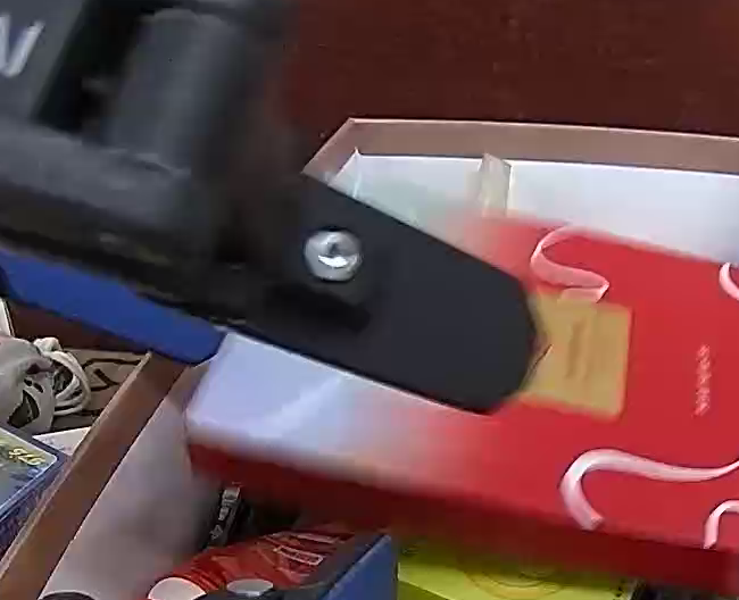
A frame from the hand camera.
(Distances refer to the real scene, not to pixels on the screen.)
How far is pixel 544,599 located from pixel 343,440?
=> 6.2 cm
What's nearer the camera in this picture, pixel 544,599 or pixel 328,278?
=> pixel 328,278
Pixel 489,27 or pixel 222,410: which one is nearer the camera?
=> pixel 222,410
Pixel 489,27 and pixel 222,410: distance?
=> 21.4 cm
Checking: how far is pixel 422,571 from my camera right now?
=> 20.2 cm
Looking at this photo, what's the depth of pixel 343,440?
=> 18.4 cm
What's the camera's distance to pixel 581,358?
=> 20.5 cm
